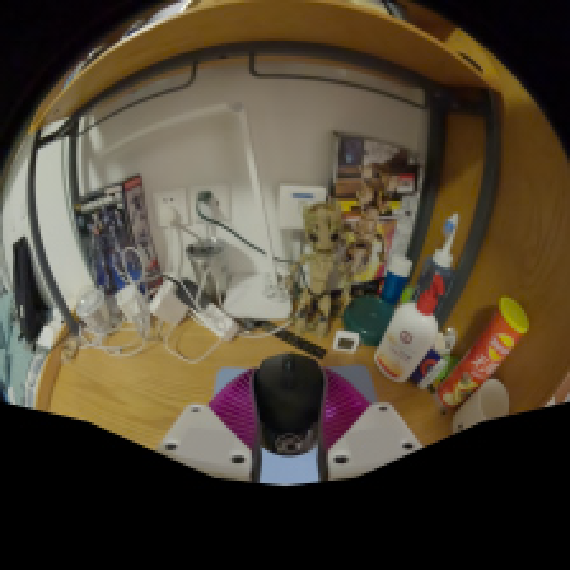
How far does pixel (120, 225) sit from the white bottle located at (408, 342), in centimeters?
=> 58.0
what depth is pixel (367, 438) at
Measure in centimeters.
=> 6.9
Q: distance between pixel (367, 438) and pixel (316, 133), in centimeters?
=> 47.0
